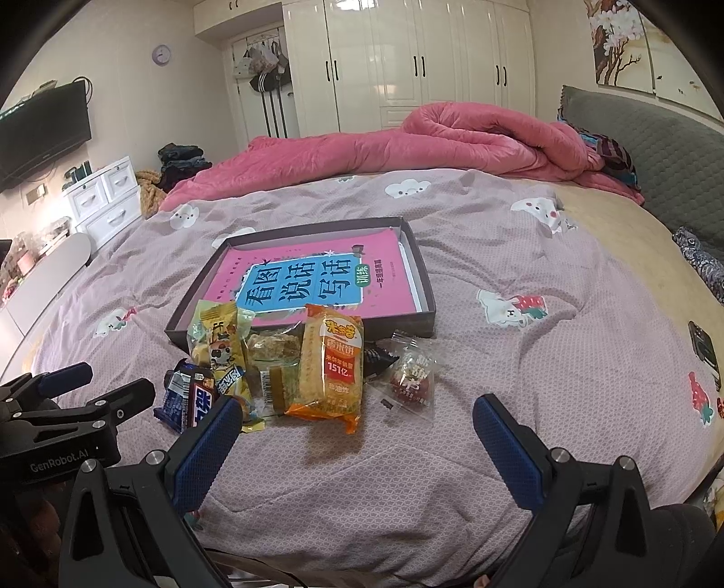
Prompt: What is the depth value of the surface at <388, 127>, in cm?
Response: 217 centimeters

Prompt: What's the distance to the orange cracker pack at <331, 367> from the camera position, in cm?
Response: 19 centimeters

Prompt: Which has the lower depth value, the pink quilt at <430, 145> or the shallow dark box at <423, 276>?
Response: the shallow dark box

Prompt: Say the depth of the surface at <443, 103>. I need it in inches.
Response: 33 inches

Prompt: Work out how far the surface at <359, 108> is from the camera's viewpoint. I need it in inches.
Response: 81 inches

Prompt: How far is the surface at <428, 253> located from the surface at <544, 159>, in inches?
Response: 34 inches

